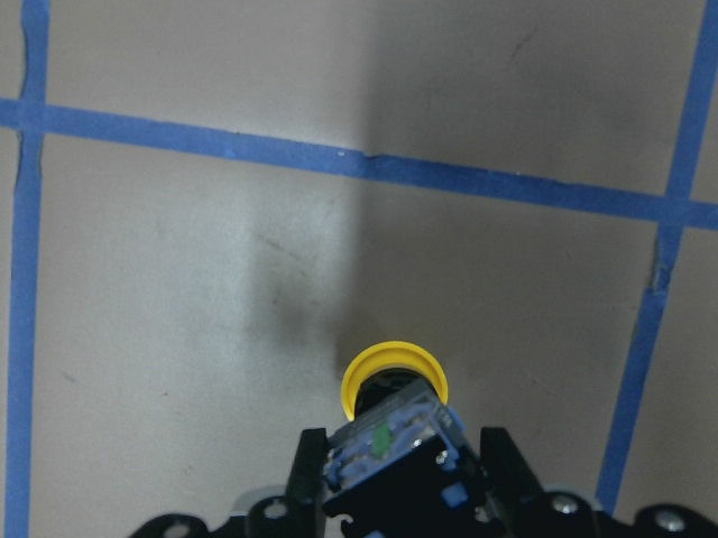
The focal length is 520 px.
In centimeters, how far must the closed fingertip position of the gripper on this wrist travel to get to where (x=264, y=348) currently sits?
7.3

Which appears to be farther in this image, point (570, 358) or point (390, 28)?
point (570, 358)

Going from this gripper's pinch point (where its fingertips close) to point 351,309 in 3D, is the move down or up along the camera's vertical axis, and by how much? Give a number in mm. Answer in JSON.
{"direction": "up", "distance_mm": 42}

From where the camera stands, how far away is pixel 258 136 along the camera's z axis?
19.1 cm

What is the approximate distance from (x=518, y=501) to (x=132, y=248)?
15.7cm

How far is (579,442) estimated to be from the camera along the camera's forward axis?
0.706 ft

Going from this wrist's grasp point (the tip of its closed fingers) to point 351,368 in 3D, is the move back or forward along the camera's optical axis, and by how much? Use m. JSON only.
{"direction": "forward", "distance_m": 0.034}

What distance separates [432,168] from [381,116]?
1.06 inches

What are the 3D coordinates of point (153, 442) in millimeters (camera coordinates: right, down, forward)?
(-84, 69, 209)

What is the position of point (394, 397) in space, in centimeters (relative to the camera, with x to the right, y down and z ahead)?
(1.0, 4.0, 16.6)

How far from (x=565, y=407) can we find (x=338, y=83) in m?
0.156

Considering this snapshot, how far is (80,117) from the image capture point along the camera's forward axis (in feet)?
0.616

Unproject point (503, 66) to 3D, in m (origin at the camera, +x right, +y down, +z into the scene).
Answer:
(0.051, -0.075, 0.190)

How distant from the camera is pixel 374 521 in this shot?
13.5 cm

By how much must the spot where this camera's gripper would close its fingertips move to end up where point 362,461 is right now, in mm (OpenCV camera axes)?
(-12, -5, -18)

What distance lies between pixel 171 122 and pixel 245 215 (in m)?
0.042

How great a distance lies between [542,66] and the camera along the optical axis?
190mm

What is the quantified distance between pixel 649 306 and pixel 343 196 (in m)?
0.128

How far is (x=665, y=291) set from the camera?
206mm

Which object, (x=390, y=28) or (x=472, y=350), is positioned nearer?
(x=390, y=28)

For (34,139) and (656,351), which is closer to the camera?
(34,139)

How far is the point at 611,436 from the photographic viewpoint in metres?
0.215

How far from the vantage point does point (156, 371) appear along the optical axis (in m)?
0.205

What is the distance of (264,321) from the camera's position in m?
0.203

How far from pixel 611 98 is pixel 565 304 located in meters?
0.079
